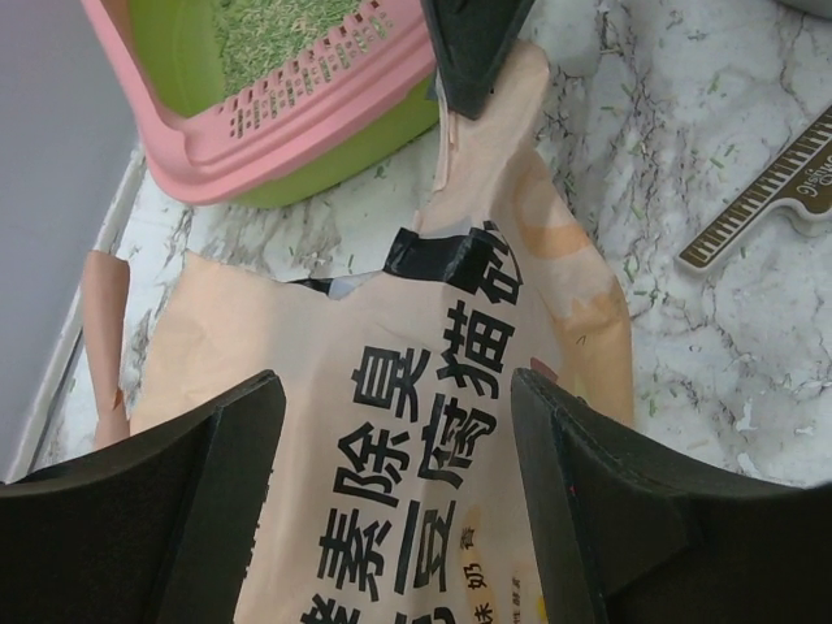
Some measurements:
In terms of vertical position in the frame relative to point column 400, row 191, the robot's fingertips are further down.
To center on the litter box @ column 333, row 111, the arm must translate left.
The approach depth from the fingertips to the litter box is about 20.1 cm.
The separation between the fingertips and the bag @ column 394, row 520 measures 4.3 cm.
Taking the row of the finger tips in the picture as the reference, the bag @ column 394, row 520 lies below it.
